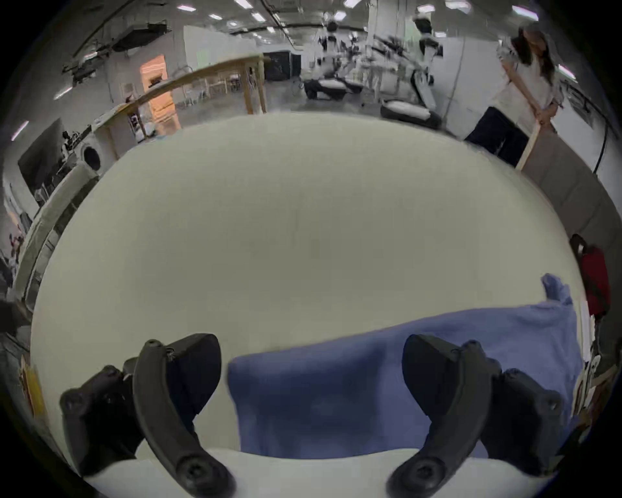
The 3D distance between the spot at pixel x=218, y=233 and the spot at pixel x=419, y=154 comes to 437 mm.
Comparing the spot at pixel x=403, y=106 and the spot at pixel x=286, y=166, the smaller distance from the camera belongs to the spot at pixel x=286, y=166.
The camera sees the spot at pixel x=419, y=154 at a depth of 343 mm.
